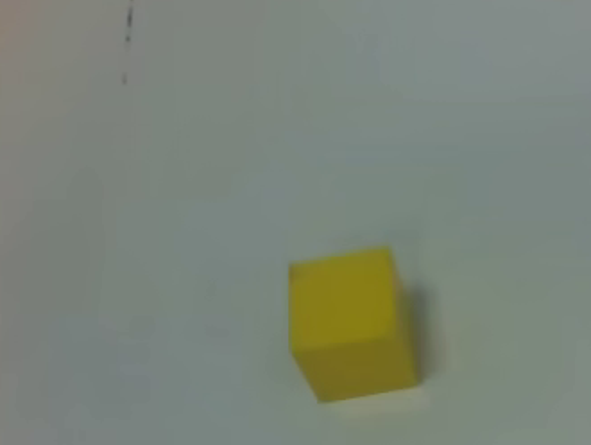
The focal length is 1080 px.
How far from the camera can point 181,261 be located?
18.60 inches

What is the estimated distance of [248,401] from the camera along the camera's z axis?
41.5cm

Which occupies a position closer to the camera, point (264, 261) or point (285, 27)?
point (264, 261)

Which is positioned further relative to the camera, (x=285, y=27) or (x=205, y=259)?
(x=285, y=27)

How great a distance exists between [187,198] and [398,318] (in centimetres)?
15.6

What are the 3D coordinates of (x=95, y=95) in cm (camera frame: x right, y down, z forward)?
(-10.2, -6.4, 56.2)

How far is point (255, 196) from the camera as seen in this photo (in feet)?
1.591

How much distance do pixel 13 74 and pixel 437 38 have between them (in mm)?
231

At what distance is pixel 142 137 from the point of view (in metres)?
0.532

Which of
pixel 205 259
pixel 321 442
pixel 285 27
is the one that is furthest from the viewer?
pixel 285 27

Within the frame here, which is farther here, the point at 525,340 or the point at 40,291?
the point at 40,291

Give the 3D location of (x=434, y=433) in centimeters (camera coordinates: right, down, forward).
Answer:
(5.0, 7.6, 38.3)

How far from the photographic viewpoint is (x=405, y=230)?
44.9 cm

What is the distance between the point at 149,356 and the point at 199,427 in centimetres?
4.4

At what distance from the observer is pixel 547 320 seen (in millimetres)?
401

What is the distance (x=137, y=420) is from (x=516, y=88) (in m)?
0.220

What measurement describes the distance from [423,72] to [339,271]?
15.1cm

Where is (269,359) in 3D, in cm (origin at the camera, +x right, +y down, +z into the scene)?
(-1.0, 5.4, 42.5)

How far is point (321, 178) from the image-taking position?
1.579 feet

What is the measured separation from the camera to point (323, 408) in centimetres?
40.3

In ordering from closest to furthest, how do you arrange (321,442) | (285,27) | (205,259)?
(321,442) < (205,259) < (285,27)

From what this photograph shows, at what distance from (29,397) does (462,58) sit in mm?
246

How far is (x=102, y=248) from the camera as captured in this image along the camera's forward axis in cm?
49.0
